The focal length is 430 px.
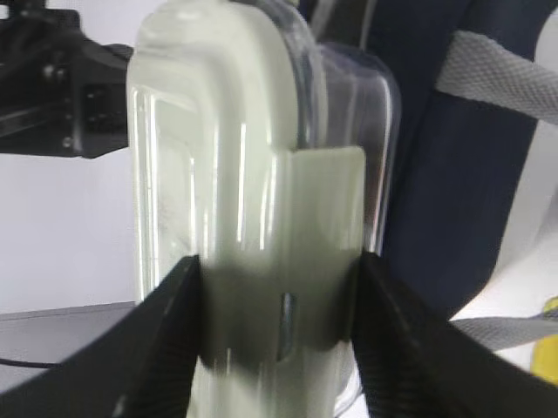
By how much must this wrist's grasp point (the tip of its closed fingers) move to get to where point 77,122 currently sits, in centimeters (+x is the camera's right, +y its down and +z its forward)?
(-11.1, -6.4, 11.5)

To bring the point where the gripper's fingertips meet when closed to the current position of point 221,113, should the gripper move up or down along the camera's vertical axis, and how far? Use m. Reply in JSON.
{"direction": "up", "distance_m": 0.043}

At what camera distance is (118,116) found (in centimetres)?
24.0

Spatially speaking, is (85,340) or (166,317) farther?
(85,340)

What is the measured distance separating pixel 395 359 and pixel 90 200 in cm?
72.0

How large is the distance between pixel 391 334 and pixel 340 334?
2.1cm

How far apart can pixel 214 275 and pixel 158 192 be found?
4.6 centimetres

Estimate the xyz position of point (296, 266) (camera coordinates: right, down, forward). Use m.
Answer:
(0.003, 0.016, 0.093)

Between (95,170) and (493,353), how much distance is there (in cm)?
71.8

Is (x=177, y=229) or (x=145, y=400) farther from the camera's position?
(x=177, y=229)

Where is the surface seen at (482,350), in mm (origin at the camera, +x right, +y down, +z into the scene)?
(35, 27, 74)

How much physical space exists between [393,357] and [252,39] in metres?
0.07

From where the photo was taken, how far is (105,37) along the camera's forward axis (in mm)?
638

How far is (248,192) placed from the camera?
94 millimetres

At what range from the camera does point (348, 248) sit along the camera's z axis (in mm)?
97

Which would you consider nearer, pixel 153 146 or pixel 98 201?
pixel 153 146

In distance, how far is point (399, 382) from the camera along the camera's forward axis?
0.08 m

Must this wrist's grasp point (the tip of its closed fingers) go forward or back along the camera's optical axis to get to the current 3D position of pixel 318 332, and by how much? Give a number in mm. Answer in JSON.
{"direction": "back", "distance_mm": 22}

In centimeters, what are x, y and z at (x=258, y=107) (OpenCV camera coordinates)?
(-0.5, -1.8, 9.0)

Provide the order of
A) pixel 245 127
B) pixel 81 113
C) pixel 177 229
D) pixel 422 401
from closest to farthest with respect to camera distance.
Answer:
pixel 422 401 → pixel 245 127 → pixel 177 229 → pixel 81 113

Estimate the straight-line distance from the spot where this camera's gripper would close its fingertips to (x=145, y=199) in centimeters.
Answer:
5.8

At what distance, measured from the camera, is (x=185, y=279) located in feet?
0.33

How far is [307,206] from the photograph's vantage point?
0.295ft

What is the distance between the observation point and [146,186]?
0.14m

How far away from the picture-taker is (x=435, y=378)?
65 millimetres

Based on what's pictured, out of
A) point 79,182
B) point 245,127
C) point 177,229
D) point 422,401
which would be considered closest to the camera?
point 422,401

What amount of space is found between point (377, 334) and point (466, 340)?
0.02 m
